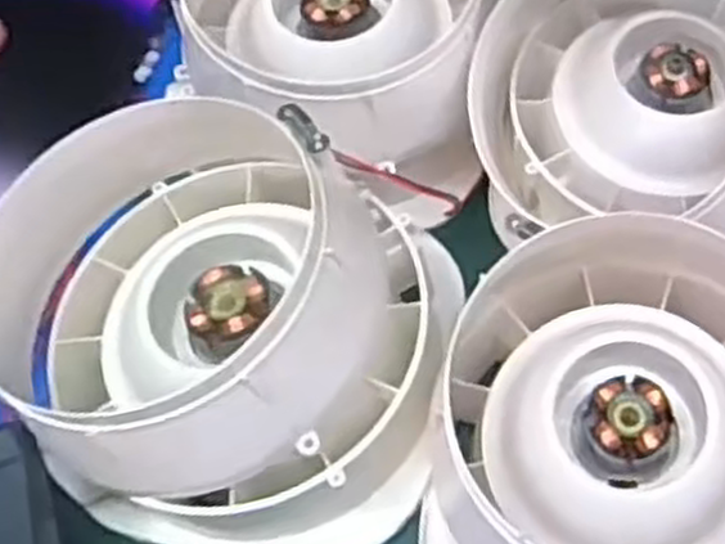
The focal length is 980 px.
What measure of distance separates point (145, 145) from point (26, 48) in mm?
214

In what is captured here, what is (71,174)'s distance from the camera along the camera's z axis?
36.4 cm

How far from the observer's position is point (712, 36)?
0.37 meters

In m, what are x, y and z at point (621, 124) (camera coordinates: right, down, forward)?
(0.100, -0.057, 0.366)

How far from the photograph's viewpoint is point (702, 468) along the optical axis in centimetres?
30.4

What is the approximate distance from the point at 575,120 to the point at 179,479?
0.19m

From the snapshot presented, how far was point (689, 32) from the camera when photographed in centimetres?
37.2

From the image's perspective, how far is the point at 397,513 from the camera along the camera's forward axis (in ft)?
1.20

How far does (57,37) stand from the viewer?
22.28 inches

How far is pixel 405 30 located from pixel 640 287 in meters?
0.14

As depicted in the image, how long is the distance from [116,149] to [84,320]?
62mm

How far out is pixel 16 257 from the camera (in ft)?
1.18

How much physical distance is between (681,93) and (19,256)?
243mm

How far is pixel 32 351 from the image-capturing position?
0.37 m

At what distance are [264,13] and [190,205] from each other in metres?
0.08

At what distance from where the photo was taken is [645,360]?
329 millimetres

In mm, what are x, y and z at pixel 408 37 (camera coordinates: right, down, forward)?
(19, -96, 402)

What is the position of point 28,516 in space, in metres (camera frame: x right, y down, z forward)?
(-0.099, 0.074, 0.337)
